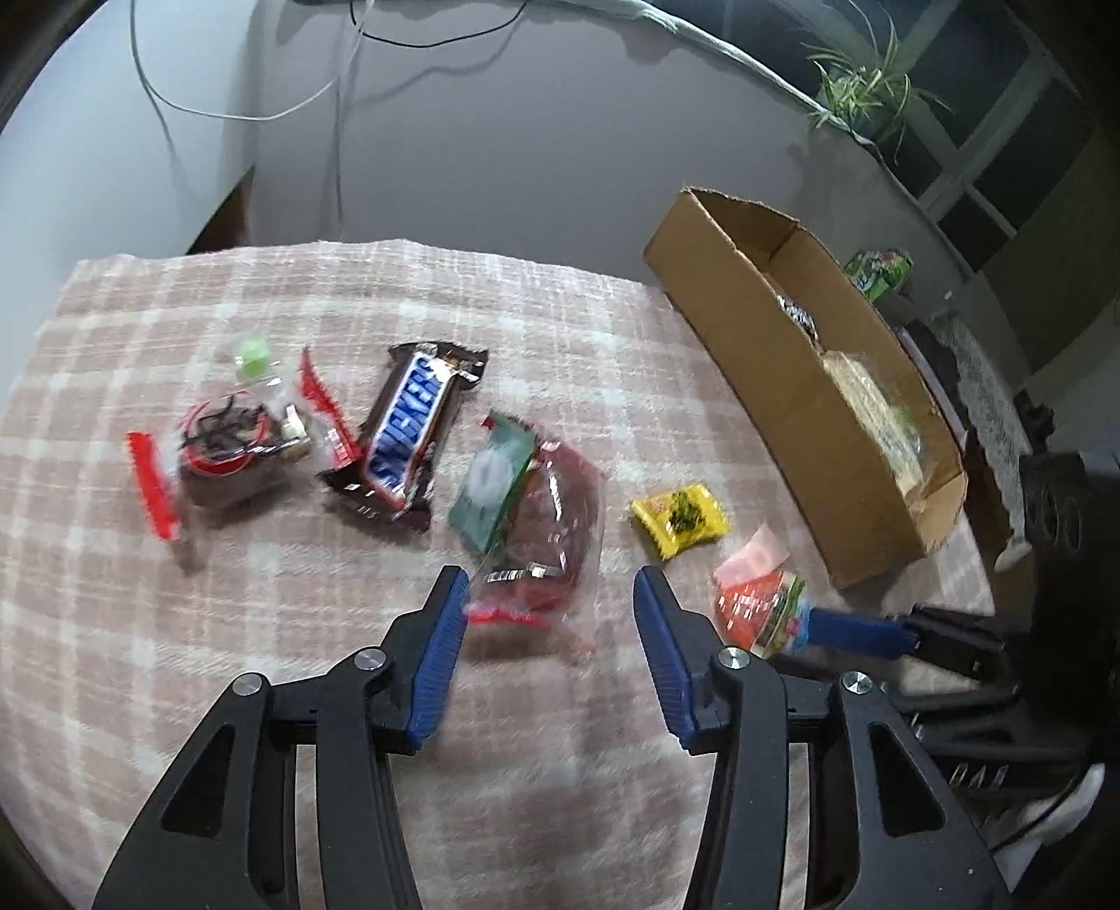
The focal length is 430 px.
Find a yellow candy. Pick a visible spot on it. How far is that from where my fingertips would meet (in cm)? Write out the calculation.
Where the fingertips would meet: pixel (551, 576), depth ≈ 13.1 cm
Yellow candy: pixel (686, 516), depth ≈ 17.3 cm
Forward = object depth - fingertip depth = 17.3 - 13.1 = 4.2 cm
Right of the fingertips ≈ 5.6 cm
Down from the fingertips ≈ -1.3 cm
Distance = sqrt(forward^2 + right^2 + down^2) = sqrt(4.2^2 + 5.6^2 + (-1.3)^2) = 7.1 cm
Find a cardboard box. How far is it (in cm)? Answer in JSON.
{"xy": [721, 254], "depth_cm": 20.5}
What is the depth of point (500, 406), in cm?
17.8
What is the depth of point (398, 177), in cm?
48.6
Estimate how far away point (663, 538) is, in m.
0.162
